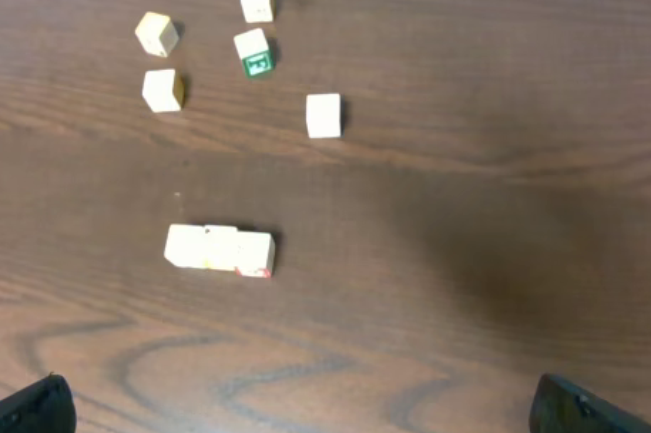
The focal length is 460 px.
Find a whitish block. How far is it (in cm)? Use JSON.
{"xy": [158, 36], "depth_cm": 48.4}
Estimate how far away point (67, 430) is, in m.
0.095
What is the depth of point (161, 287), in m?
0.417
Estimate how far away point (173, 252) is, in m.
0.394
